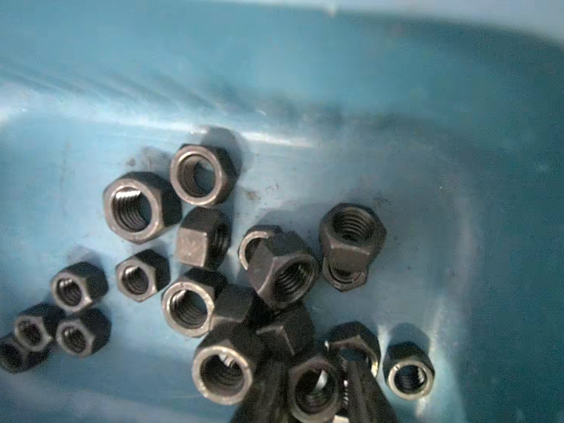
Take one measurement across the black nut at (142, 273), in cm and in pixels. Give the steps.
Physical size ≈ 1.7 cm
Opposite edges: (132, 255), (154, 294)
Size in the image = √((154 - 132)² + (294 - 255)²) = 45 px
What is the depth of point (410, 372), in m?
0.110
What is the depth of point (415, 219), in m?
0.101
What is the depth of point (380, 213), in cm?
10.2
